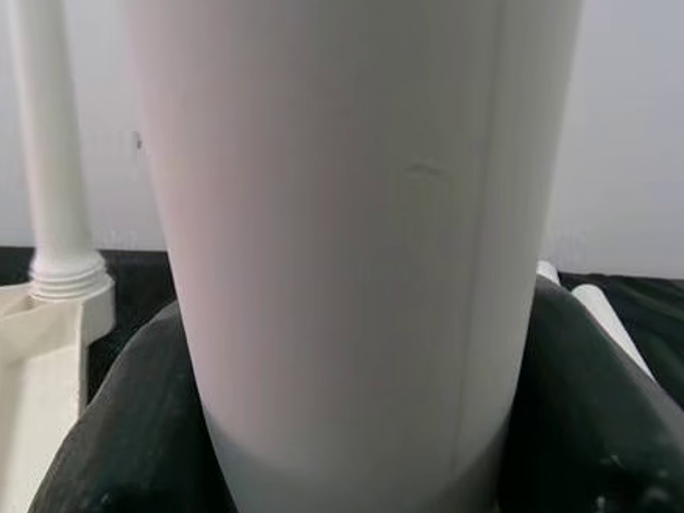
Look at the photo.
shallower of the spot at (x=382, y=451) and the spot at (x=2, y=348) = The spot at (x=382, y=451)
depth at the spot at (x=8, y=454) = 11.6 inches
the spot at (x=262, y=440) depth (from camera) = 2.4 inches
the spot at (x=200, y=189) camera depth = 2.1 inches
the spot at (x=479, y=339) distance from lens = 2.3 inches
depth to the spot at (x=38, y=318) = 15.0 inches
